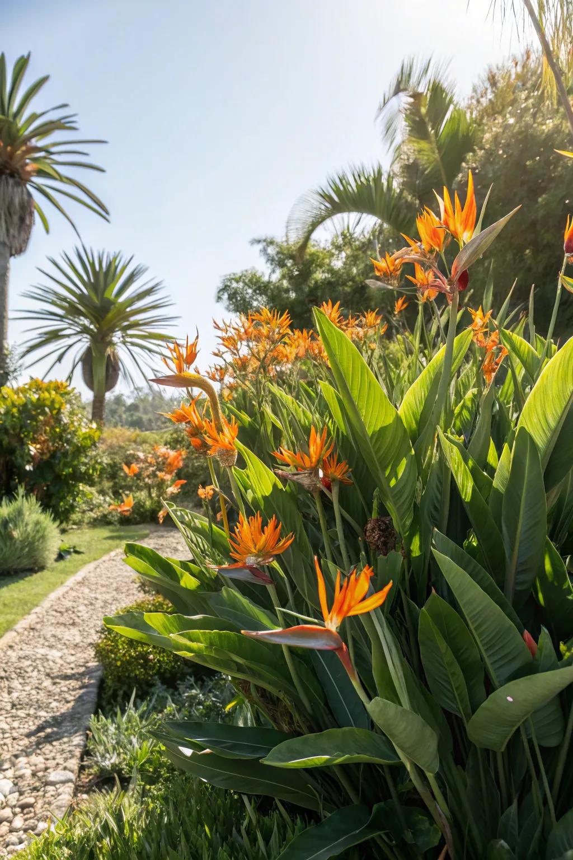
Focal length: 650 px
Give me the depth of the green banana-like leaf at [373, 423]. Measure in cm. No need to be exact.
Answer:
Close to 114 cm.
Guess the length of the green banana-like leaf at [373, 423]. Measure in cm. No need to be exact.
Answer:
42 cm.
